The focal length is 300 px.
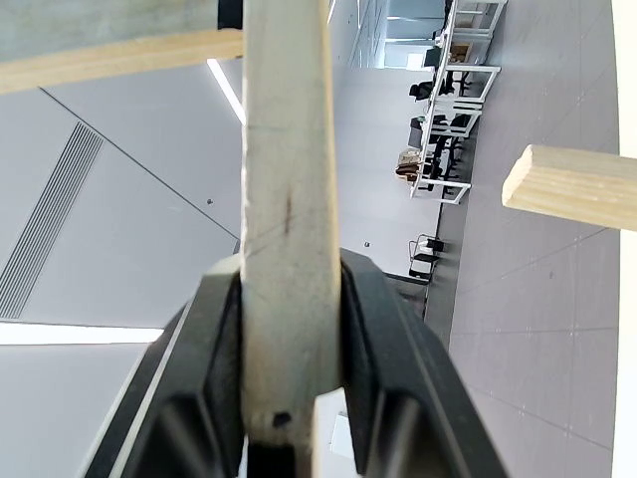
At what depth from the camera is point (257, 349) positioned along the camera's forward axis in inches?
2.65

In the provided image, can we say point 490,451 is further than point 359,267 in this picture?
No

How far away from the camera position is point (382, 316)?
6.0cm

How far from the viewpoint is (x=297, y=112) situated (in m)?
0.074

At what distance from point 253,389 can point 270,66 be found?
0.078 metres

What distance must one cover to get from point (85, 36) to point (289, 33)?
0.283 ft

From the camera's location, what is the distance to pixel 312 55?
7.7 cm

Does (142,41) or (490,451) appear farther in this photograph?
(142,41)

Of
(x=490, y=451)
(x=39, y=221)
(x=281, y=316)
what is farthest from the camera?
(x=39, y=221)

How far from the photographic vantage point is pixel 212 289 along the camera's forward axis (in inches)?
2.65

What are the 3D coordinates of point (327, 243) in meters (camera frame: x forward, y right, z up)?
(0.070, 0.003, 0.002)

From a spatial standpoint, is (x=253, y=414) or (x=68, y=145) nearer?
(x=253, y=414)

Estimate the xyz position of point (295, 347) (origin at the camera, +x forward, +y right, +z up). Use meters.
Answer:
(0.067, -0.005, -0.021)

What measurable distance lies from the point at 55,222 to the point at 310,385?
197.7 cm

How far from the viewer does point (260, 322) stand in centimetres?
6.8

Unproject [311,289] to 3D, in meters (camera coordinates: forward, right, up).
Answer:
(0.068, -0.001, -0.009)

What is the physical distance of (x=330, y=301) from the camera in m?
0.068

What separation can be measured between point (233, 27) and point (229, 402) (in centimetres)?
10.7

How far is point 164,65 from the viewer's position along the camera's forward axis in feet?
0.382

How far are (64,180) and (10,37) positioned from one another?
1.885m

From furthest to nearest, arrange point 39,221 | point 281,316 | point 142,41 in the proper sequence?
1. point 39,221
2. point 142,41
3. point 281,316

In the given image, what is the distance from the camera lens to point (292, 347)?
0.221 feet

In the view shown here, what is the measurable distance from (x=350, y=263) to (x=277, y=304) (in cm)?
2.1
